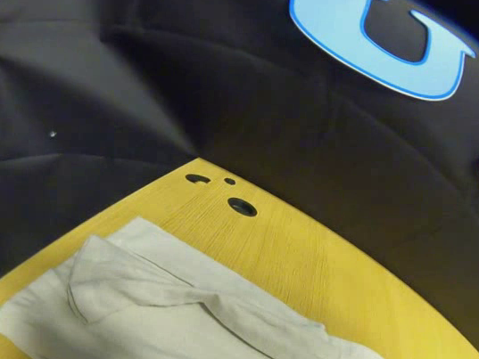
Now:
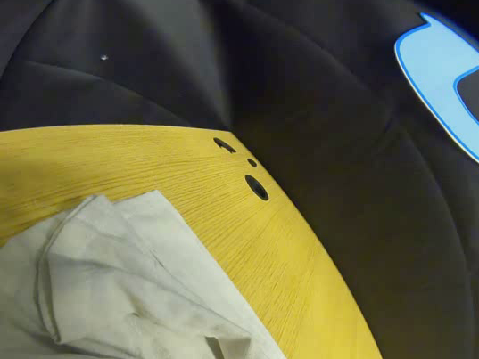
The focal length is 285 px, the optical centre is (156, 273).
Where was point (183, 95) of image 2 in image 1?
[142, 142]
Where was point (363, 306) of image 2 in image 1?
[389, 266]
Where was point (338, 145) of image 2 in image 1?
[297, 135]
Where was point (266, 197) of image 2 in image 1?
[254, 212]
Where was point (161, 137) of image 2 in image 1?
[142, 204]
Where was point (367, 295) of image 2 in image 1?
[387, 255]
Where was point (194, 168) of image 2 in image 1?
[183, 220]
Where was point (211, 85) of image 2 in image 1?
[161, 122]
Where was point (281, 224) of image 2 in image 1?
[281, 223]
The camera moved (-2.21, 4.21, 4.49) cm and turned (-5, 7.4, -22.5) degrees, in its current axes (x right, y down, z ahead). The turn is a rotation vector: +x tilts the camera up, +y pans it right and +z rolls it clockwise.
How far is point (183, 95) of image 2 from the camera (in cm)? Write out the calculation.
Same point in image 1: (142, 142)
Lens distortion: too large to triangulate
Estimated depth ≈ 45.9 cm
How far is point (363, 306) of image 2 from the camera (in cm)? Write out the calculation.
Same point in image 1: (389, 266)
Lens distortion: too large to triangulate
Estimated depth ≈ 48.5 cm
